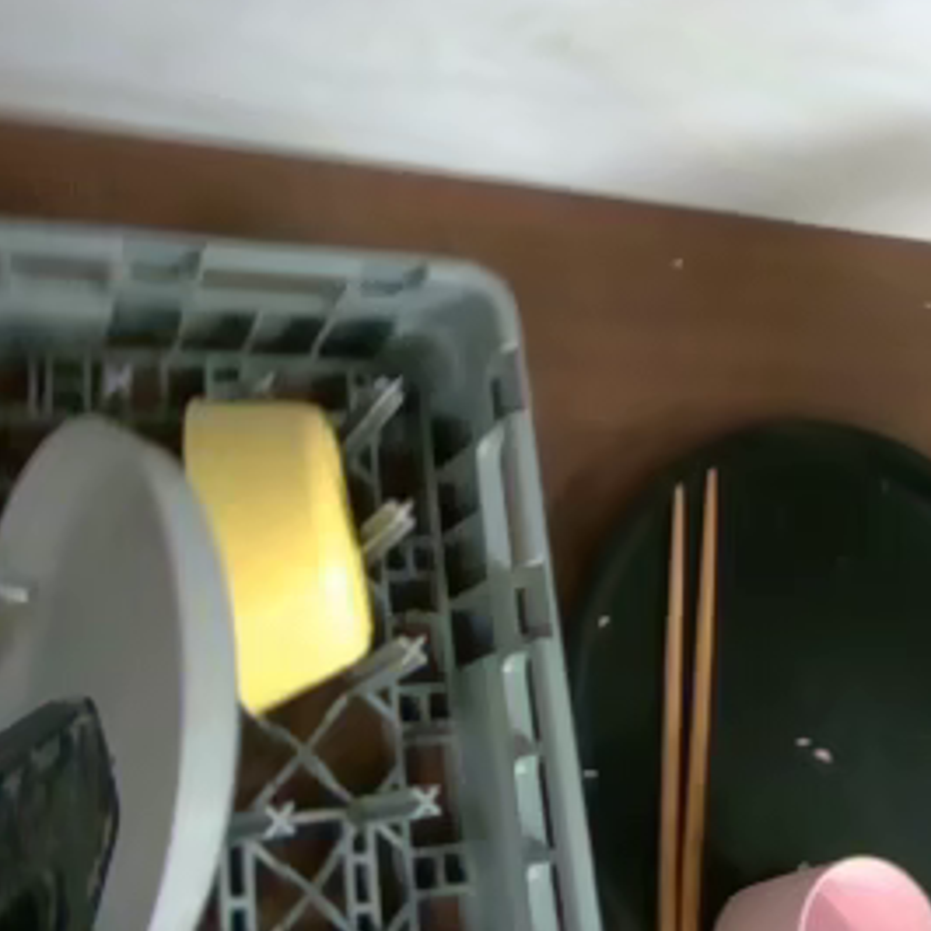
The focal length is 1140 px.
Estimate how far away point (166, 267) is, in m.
0.451
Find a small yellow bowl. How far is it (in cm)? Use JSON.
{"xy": [264, 460], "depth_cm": 39.4}
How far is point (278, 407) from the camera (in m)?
0.422
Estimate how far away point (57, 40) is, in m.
0.504
